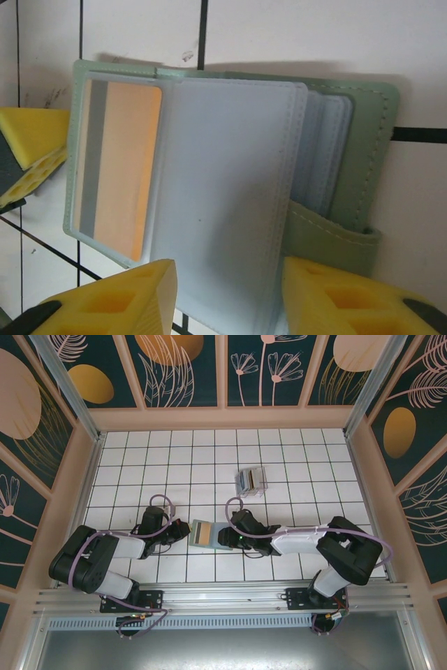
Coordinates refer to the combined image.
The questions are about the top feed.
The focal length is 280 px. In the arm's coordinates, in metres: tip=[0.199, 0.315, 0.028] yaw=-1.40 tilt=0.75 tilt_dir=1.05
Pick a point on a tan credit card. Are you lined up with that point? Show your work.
Tan credit card: at (120, 167)
Where the gripper would land, going straight down: (235, 269)
Gap right in the picture ≈ -0.068 m
Gap up in the picture ≈ 0.037 m
Picture right, in the arm's axes = (cos(yaw), sin(yaw)) = (cos(-1.40), sin(-1.40)) = (0.170, -0.985)
Picture up, in the arm's axes = (-sin(yaw), cos(yaw)) = (0.985, 0.170)
Move = gap right × picture right + gap up × picture up = -0.068 × (0.170, -0.985) + 0.037 × (0.985, 0.170) = (0.025, 0.073) m
New position = tip + move = (0.199, 0.315) + (0.025, 0.073) = (0.224, 0.388) m
Length of the move = √(0.025² + 0.073²) = 0.077 m
Lined up (within 0.02 m)? 0.077 ≥ 0.02, so no
